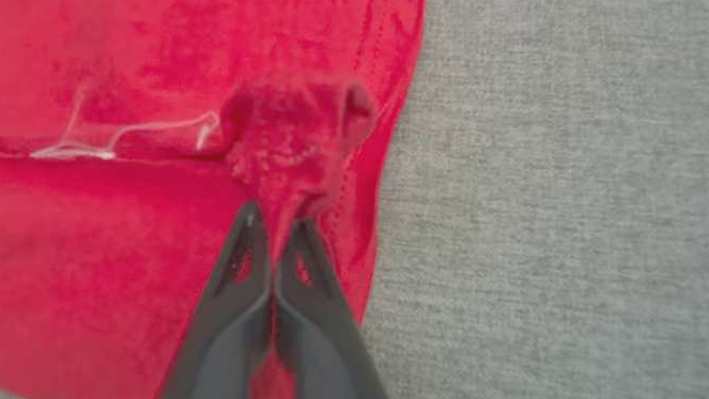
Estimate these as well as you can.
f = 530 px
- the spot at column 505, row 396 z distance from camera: 124 mm
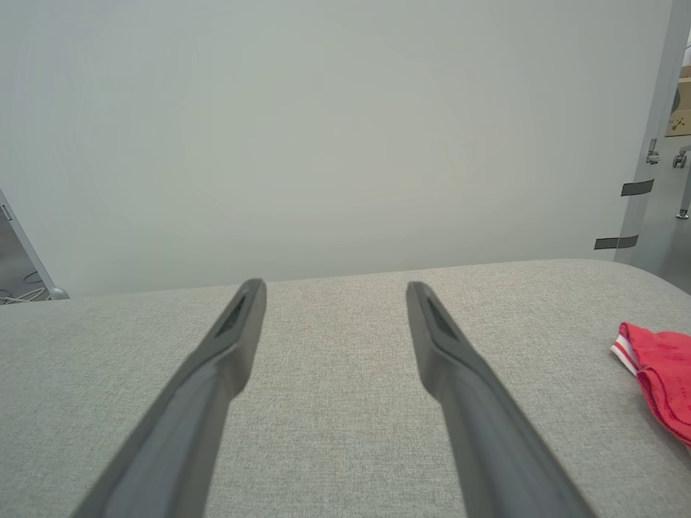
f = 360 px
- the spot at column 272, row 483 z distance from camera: 219 mm
